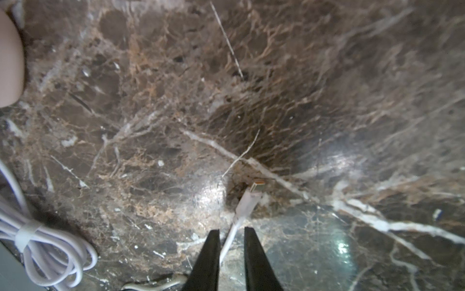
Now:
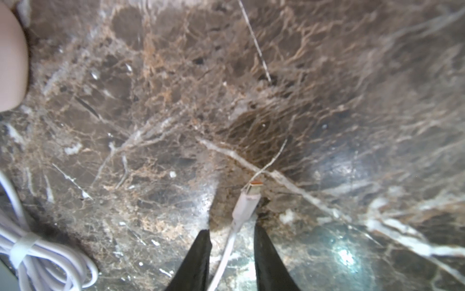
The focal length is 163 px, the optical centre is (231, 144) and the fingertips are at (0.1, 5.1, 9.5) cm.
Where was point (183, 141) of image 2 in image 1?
[169, 132]
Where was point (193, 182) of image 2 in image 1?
[179, 170]
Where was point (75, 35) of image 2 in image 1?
[66, 36]
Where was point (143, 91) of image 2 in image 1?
[131, 87]
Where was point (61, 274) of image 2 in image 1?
[63, 258]
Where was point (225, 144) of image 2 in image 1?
[206, 134]
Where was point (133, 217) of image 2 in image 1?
[127, 204]
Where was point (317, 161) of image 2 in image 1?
[287, 149]
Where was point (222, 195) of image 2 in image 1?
[206, 181]
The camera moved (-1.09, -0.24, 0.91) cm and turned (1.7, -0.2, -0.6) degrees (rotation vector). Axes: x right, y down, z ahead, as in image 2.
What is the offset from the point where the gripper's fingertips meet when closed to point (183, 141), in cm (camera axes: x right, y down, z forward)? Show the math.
Match in image 1: (169, 132)
Lens distortion: small
Corrected for the turn = (169, 132) rotated by (-1.7, 0.2, 0.6) degrees = (170, 136)
Parallax in x = 170 − 183 = -13 px
Pixels from centre = 170 − 231 = -61 px
Depth = (focal length × move right − pixels from centre × move ahead) ÷ parallax = (163 × (-1.09) − (-61) × 0.91) ÷ (-13) = (-177.67 − (-55.51)) ÷ (-13) = -122.16 ÷ (-13) = 9.4 cm
Right of the camera = (x − centre x) × depth ÷ focal length = (183 − 231) × 9.4 ÷ 163 = -2.8 cm
Down from the camera = (y − centre y) × depth ÷ focal length = (141 − 144) × 9.4 ÷ 163 = -0.2 cm
Offset = (right, down, depth) − fingertips = (-2.8, -0.2, 9.4) − (0.1, 5.1, 9.5) = (-2.9, -5.3, -0.1) cm
Would the fingertips close on that exact spot? no
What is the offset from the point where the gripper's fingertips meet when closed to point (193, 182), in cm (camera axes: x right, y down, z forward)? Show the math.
Match in image 1: (179, 170)
Lens distortion: small
Corrected for the turn = (179, 170) rotated by (-1.7, 0.2, 0.6) degrees = (179, 174)
Parallax in x = 179 − 193 = -14 px
Pixels from centre = 179 − 231 = -52 px
Depth = (focal length × move right − pixels from centre × move ahead) ÷ parallax = (163 × (-1.09) − (-52) × 0.91) ÷ (-14) = (-177.67 − (-47.32)) ÷ (-14) = -130.35 ÷ (-14) = 9.3 cm
Right of the camera = (x − centre x) × depth ÷ focal length = (193 − 231) × 9.3 ÷ 163 = -2.2 cm
Down from the camera = (y − centre y) × depth ÷ focal length = (182 − 144) × 9.3 ÷ 163 = 2.2 cm
Offset = (right, down, depth) − fingertips = (-2.2, 2.2, 9.3) − (0.1, 5.1, 9.5) = (-2.3, -2.9, -0.2) cm
Would the fingertips close on that exact spot? no
